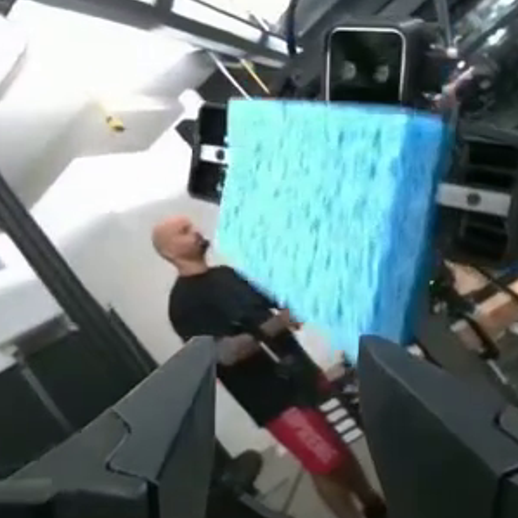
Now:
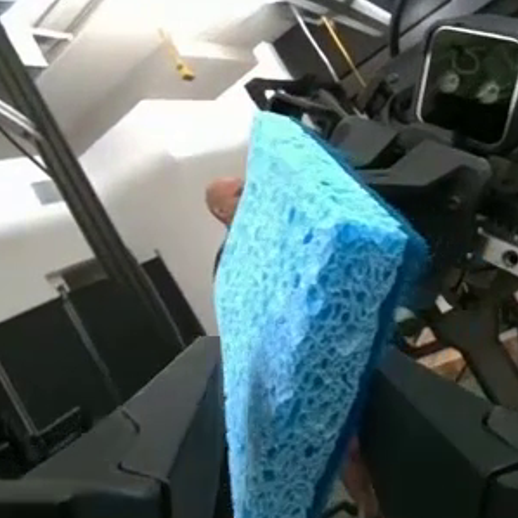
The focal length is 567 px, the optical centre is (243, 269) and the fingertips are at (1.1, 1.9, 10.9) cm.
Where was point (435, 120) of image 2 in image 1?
[343, 98]
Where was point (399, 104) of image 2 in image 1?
[305, 96]
